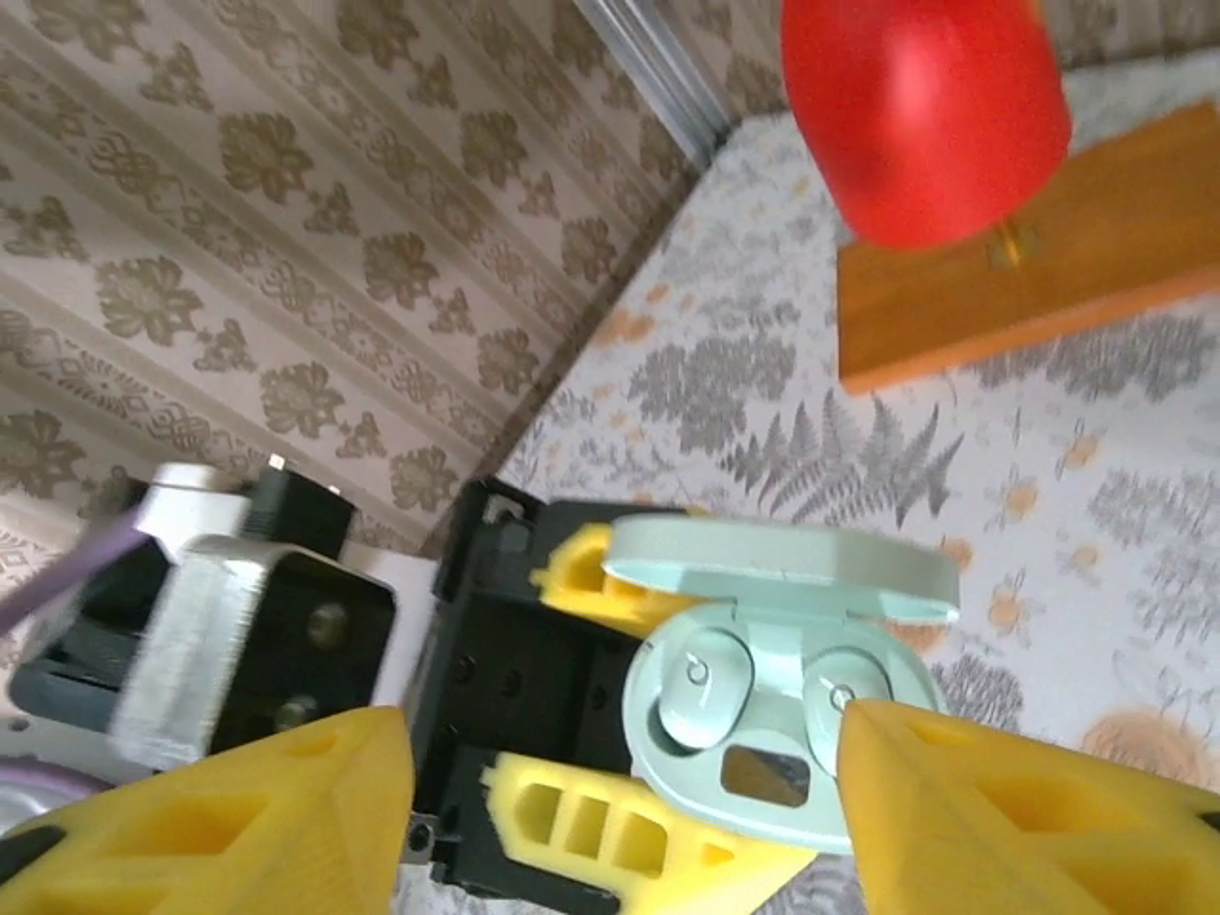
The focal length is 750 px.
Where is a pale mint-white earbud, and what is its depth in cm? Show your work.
Location: (845, 675)
Edge pixels: (809, 738), (868, 654)
Apparent size = sqrt((868 - 809)**2 + (738 - 654)**2) = 103 px
Physical size ~ 1.8 cm
Depth = focal length * physical size / apparent size = 750 * 1.8 / 103 = 13.1 cm
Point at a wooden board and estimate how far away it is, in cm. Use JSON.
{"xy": [1119, 229], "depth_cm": 38.7}
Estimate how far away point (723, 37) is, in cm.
68.0
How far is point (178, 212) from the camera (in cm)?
55.2
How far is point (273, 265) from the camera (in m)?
0.60
